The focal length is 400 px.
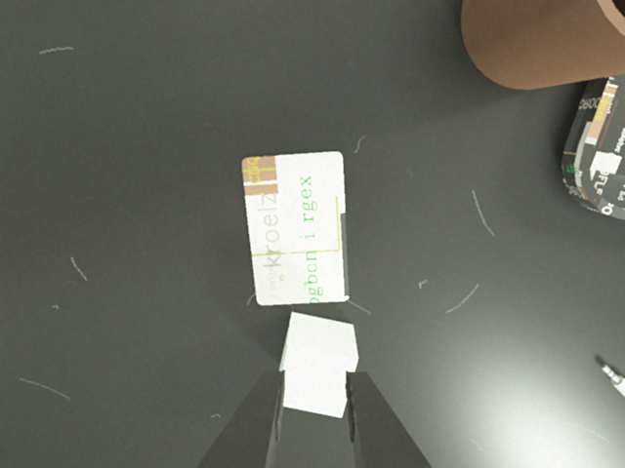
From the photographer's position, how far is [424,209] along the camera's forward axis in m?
0.222

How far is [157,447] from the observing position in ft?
0.879

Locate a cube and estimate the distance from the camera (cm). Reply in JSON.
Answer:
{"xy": [317, 364], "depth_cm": 20.7}

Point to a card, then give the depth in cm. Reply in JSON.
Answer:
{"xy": [297, 227], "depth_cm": 22.6}

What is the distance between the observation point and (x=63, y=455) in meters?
0.272

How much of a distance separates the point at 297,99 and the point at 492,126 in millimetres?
102

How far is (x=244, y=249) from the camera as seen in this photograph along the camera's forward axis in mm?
231

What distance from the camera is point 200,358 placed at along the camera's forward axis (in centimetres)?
25.0

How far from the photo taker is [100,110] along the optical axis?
0.212 metres

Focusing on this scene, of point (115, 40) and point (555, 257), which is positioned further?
point (555, 257)

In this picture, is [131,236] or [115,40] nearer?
[115,40]

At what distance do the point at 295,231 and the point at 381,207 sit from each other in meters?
0.050

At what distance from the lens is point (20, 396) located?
0.854ft

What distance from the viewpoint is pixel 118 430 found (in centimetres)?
26.5

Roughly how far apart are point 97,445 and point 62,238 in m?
0.143

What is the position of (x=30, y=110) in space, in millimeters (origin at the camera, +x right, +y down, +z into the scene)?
(-149, -65, 213)

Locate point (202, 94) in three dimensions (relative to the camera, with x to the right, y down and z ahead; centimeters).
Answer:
(-5.7, -7.3, 20.9)

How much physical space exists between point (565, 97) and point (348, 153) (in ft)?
0.373
